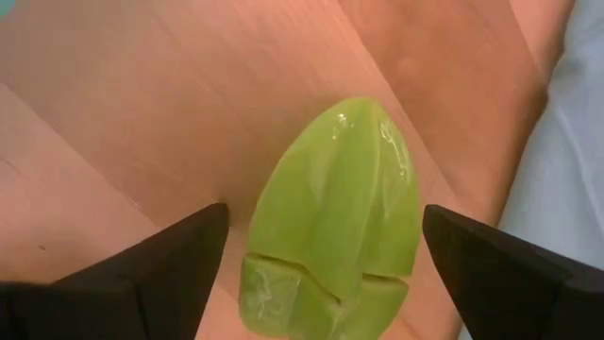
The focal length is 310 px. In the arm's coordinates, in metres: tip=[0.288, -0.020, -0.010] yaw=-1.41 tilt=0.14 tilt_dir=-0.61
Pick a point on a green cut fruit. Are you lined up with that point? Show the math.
Green cut fruit: pixel (334, 230)
Going straight down, the gripper lands at: (330, 220)
Gap right in the image ≈ -0.004 m
Gap up in the image ≈ 0.009 m, ignoring height (the point only appears below the landing spot because of the viewpoint)
Image right, in the arm's axes = (cos(yaw), sin(yaw)) = (cos(-1.41), sin(-1.41)) = (0.160, -0.987)
Image up, in the arm's axes = (-sin(yaw), cos(yaw)) = (0.987, 0.160)
Move = gap right · image right + gap up · image up = -0.004 · (0.160, -0.987) + 0.009 · (0.987, 0.160) = (0.008, 0.005) m
Target = tip + move = (0.288, -0.020) + (0.008, 0.005) = (0.296, -0.015) m
Length of the move = √(0.008² + 0.005²) = 0.009 m
Lined up (within 0.02 m)? 0.009 < 0.02, so yes
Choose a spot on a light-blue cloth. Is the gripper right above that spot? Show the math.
Light-blue cloth: pixel (552, 216)
Going straight down, the gripper lands at: (330, 220)
Gap right in the image ≈ 0.092 m
Gap up in the image ≈ -0.005 m
Image right, in the arm's axes = (cos(yaw), sin(yaw)) = (cos(-1.41), sin(-1.41)) = (0.160, -0.987)
Image up, in the arm's axes = (-sin(yaw), cos(yaw)) = (0.987, 0.160)
Move = gap right · image right + gap up · image up = 0.092 · (0.160, -0.987) + (-0.005) · (0.987, 0.160) = (0.010, -0.092) m
Target = tip + move = (0.288, -0.020) + (0.010, -0.092) = (0.298, -0.112) m
Length of the move = √(0.010² + (-0.092)²) = 0.093 m
Lined up (within 0.02 m)? 0.093 ≥ 0.02, so no
